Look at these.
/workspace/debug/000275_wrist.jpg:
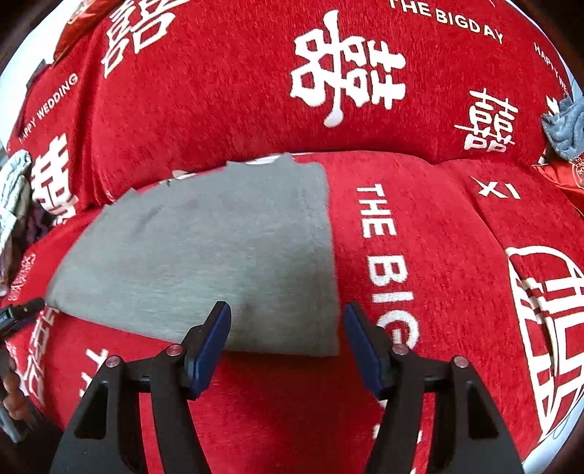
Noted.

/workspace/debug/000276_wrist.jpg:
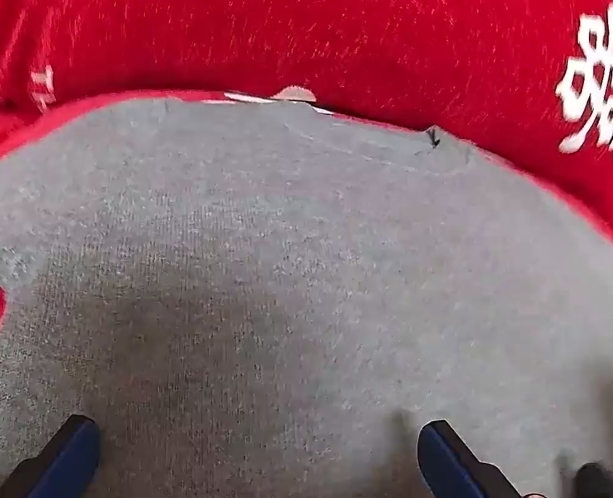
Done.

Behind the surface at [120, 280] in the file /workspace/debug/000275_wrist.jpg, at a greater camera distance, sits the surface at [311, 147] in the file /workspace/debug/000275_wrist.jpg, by 16.5 centimeters.
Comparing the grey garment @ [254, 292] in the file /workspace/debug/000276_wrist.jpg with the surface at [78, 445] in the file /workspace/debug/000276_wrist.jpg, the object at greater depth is the grey garment @ [254, 292] in the file /workspace/debug/000276_wrist.jpg.
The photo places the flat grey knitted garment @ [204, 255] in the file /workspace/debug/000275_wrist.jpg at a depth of 20.1 centimeters.
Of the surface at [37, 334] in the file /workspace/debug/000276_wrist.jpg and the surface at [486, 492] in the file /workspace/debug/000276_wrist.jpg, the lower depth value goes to the surface at [486, 492] in the file /workspace/debug/000276_wrist.jpg.
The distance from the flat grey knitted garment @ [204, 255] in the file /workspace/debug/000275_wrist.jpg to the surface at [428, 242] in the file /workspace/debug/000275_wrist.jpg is 21.4 centimeters.
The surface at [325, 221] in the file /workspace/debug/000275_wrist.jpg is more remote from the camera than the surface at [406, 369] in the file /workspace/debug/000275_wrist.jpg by 14.8 centimeters.
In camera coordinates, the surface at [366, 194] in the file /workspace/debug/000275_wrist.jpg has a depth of 25.2 centimeters.
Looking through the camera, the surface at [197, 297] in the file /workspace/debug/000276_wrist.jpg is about 12.2 centimeters away.
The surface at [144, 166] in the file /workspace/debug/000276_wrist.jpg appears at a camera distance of 14.9 centimeters.
